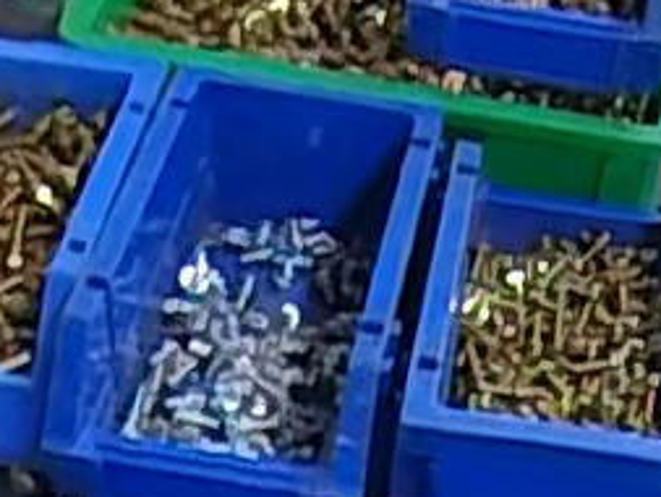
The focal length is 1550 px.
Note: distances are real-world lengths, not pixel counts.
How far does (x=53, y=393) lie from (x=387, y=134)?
0.531ft

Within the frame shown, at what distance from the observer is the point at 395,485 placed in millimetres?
504

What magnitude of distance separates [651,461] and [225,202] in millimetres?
214

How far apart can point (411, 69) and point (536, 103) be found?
0.050 meters

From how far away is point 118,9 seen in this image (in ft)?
2.125

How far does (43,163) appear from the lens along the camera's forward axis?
0.584 meters

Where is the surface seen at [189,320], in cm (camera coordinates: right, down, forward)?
(-5.0, 2.5, 56.9)

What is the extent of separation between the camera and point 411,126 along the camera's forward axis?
22.43 inches

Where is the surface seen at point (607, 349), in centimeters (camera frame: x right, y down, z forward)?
(9.7, 3.6, 54.1)

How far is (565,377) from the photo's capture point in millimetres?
534

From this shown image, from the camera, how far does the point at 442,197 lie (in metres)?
0.546

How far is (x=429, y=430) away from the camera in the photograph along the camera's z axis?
1.538 feet

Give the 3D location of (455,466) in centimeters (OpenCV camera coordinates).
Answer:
(3.9, 6.7, 48.2)

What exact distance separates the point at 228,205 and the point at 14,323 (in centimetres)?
10.7

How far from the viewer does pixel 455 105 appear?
22.85 inches

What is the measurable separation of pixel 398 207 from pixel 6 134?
0.508 feet

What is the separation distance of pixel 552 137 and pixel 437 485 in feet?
0.506

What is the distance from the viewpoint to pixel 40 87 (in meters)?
0.597
